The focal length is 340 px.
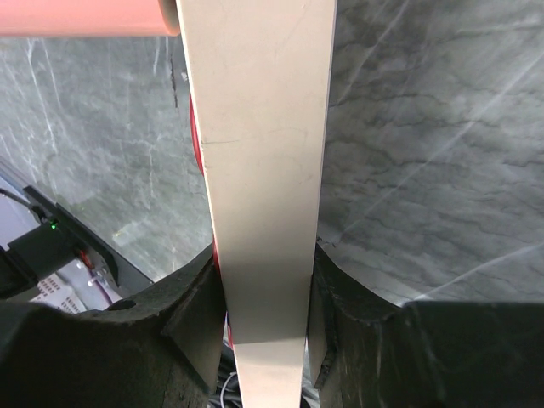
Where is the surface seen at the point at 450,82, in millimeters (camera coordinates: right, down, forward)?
(46, -32, 88)

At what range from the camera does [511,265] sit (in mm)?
105

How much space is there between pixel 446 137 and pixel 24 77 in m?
0.320

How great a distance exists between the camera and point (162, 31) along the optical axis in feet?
0.226

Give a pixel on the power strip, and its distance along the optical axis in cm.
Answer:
(255, 170), 8.0 cm

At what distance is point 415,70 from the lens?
9.2 centimetres

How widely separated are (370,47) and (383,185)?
4.6 centimetres

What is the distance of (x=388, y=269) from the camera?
13.9cm

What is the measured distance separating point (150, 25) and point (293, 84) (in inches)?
1.24

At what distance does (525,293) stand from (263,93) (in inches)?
4.16

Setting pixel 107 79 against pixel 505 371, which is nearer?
pixel 505 371

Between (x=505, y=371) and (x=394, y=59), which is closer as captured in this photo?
(x=505, y=371)

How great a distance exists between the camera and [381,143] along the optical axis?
4.33 inches

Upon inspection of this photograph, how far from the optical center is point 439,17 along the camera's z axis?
0.082m

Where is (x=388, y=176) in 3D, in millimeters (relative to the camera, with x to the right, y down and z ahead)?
(38, -9, 115)

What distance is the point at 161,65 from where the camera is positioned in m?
0.156

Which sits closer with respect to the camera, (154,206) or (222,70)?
(222,70)

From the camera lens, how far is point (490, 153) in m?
0.092
